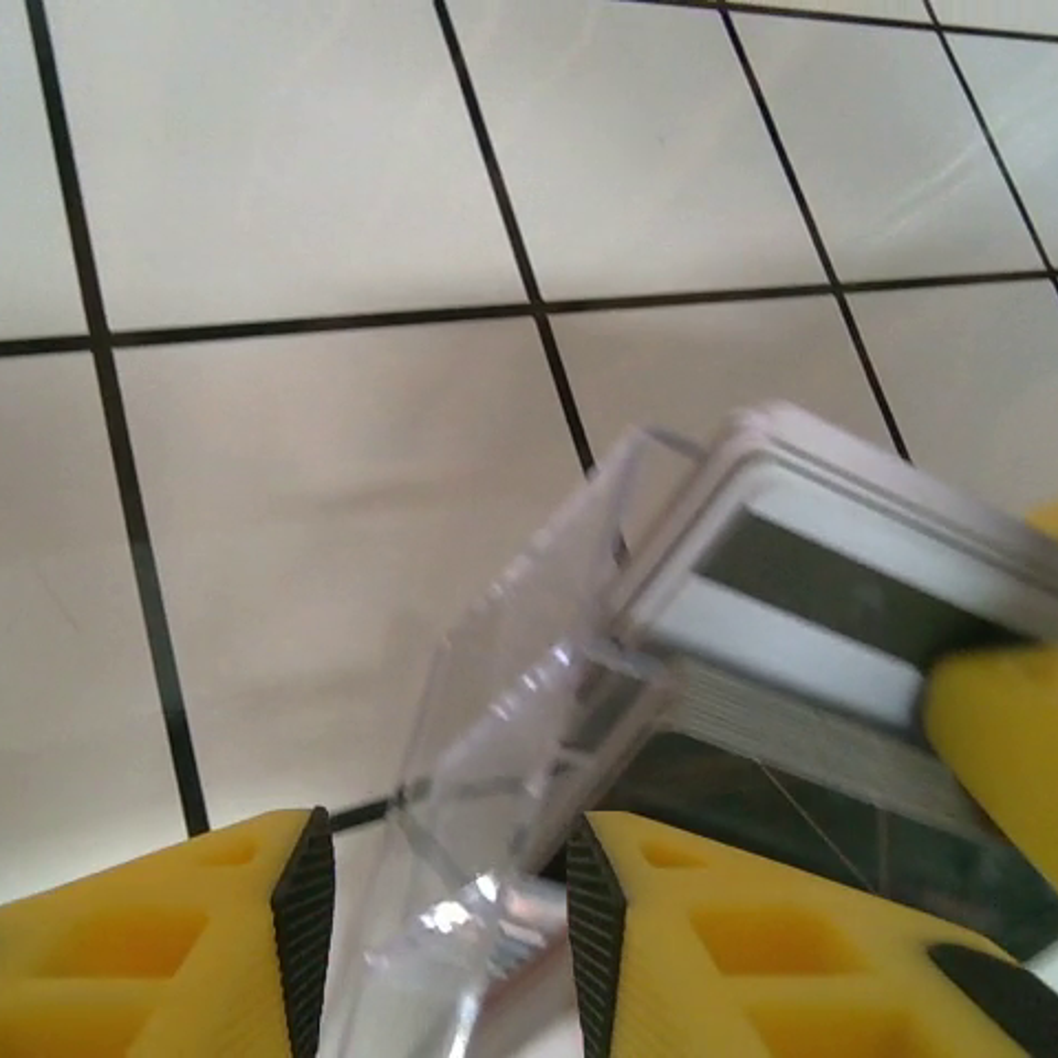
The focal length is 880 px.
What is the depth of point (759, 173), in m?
0.252
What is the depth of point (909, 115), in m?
0.287
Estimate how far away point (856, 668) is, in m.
0.120
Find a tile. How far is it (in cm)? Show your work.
Pixel: (298, 175)
Opposite edges: (80, 165), (472, 137)
Span in pixels = √((472 − 80)² + (165 − 137)²) = 393 px
True span ≈ 9.3 cm
Distance = focal length × true span ÷ span in pixels = 880 × 9.3 ÷ 393 = 20.8 cm
